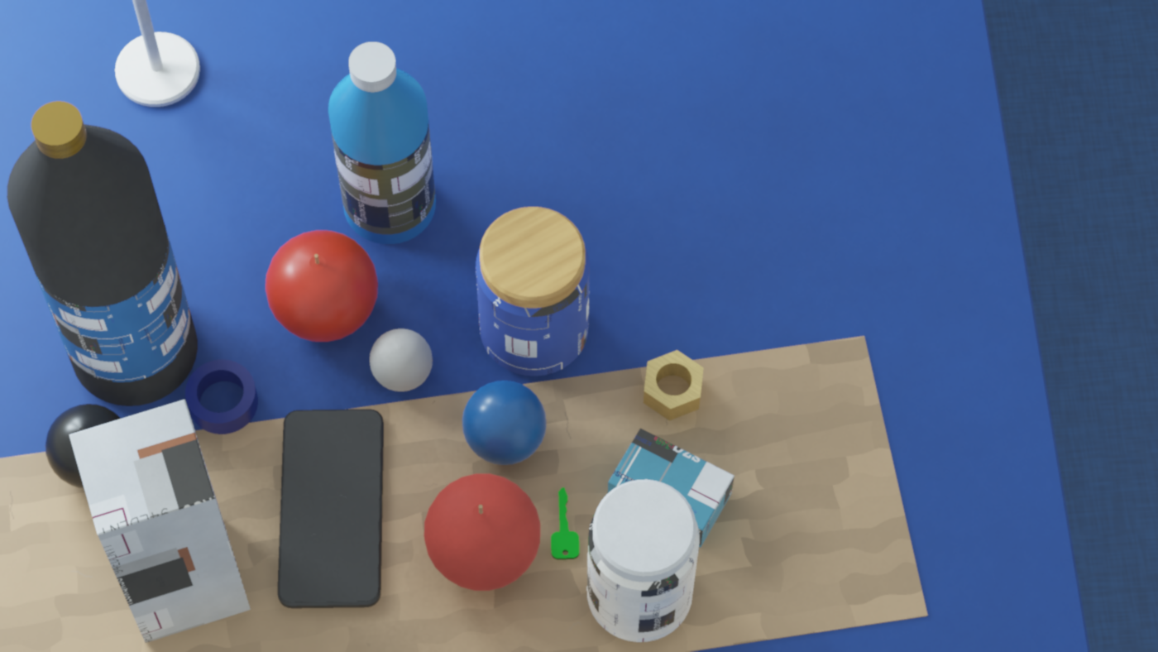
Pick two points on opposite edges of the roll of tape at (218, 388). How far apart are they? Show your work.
Actual size: about 5.1 cm
Opposite edges: (210, 362), (233, 432)
Apparent size = sqrt((233 - 210)^2 + (432 - 362)^2) = 74 px
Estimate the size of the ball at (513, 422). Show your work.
Actual size: about 5.6 cm
Opposite edges: (462, 422), (546, 422)
Apparent size = 546 - 462 = 84 px
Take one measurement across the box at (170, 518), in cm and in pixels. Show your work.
Actual size: about 7.2 cm
Opposite edges: (100, 541), (218, 503)
Apparent size = sqrt((218 - 100)^2 + (541 - 503)^2) = 124 px
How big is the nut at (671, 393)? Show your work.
Actual size: about 4.9 cm
Opposite edges: (669, 420), (677, 350)
Apparent size = sqrt((677 - 669)^2 + (420 - 350)^2) = 70 px
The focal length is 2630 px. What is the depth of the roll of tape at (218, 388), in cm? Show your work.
Depth = focal length * actual size / apparent size = 2630 * 5.1 / 74 = 181.3 cm
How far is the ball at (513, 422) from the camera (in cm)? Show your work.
Depth = focal length * actual size / apparent size = 2630 * 5.6 / 84 = 175.3 cm
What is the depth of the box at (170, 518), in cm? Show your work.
Depth = focal length * actual size / apparent size = 2630 * 7.2 / 124 = 152.7 cm
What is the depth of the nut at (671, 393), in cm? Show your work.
Depth = focal length * actual size / apparent size = 2630 * 4.9 / 70 = 184.1 cm
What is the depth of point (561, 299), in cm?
172.4
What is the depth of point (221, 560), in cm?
165.1
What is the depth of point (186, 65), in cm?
191.5
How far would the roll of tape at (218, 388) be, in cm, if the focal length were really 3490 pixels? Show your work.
Depth = focal length * actual size / apparent size = 3490 * 5.1 / 74 = 240.5 cm
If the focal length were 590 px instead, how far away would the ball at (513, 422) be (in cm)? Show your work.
Depth = focal length * actual size / apparent size = 590 * 5.6 / 84 = 39.3 cm
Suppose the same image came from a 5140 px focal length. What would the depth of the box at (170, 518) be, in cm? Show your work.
Depth = focal length * actual size / apparent size = 5140 * 7.2 / 124 = 298.5 cm
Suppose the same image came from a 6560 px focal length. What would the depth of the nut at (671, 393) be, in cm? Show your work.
Depth = focal length * actual size / apparent size = 6560 * 4.9 / 70 = 459.2 cm
